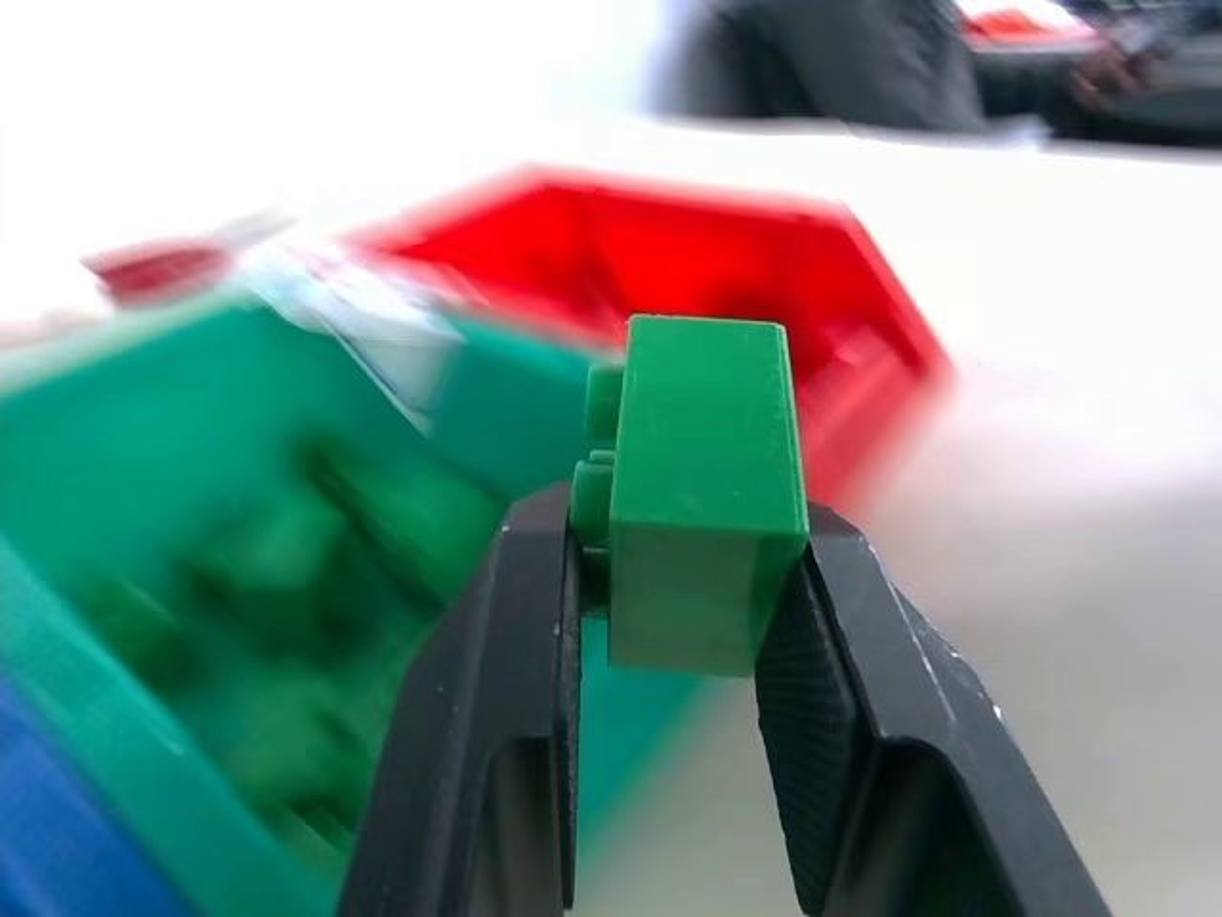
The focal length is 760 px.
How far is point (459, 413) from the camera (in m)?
0.227
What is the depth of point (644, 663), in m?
0.089
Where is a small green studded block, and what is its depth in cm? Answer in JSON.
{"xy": [701, 490], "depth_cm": 7.6}
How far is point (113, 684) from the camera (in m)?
0.124
